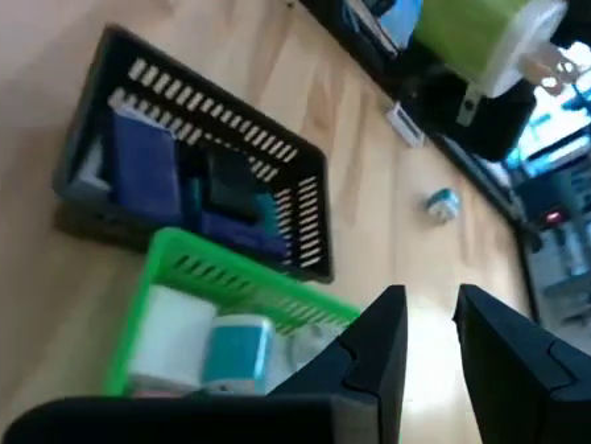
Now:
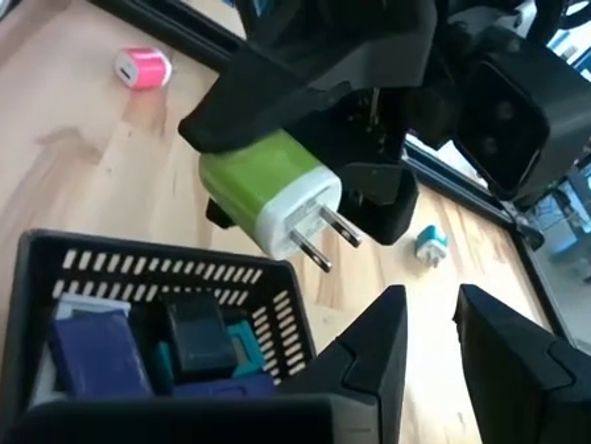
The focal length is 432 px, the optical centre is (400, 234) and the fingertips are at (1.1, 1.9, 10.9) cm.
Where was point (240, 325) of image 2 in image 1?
[264, 196]
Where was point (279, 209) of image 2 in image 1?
out of view
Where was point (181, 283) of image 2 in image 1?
[223, 136]
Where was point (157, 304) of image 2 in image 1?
[197, 149]
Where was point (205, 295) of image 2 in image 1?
[240, 157]
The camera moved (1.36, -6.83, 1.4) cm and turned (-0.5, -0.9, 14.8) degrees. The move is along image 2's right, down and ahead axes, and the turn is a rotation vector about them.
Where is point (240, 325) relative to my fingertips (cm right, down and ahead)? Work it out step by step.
Match in image 1: (264, 196)
Lens distortion: small
With the camera's turn undone = (264, 196) rotated by (0.5, 0.9, -14.8) degrees = (266, 227)
Shift in y = 227 - 325 = -98 px
Pixels from centre = 227 - 234 = -7 px
Depth = (focal length * move down - pixels from centre * move ahead) / shift = (432 * (-6.83) - (-7) * 1.4) / (-98) = (-2950.56 - (-9.8)) / (-98) = -2940.76 / (-98) = 30.0 cm
Right of the camera = (x - centre x) * depth / focal length = (240 - 400) * 30.0 / 432 = -11.1 cm
Down from the camera = (y - centre y) * depth / focal length = (325 - 234) * 30.0 / 432 = 6.3 cm
From the fingertips = (right, down, depth) - fingertips = (-11.1, 6.3, 30.0) - (1.1, 1.9, 10.9) = (-12.2, 4.4, 19.1) cm
Between the fingers? no
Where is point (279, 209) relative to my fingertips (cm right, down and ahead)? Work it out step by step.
Match in image 1: out of view, so can't triangulate
Depth ~ 12.1 cm
Right of the camera = (x - centre x) * depth / focal length = (279 - 400) * 12.1 / 432 = -3.4 cm
Down from the camera = (y - centre y) * depth / focal length = (209 - 234) * 12.1 / 432 = -0.7 cm
From the fingertips = (right, down, depth) - fingertips = (-3.4, -0.7, 12.1) - (1.1, 1.9, 10.9) = (-4.5, -2.6, 1.2) cm
Between the fingers? no
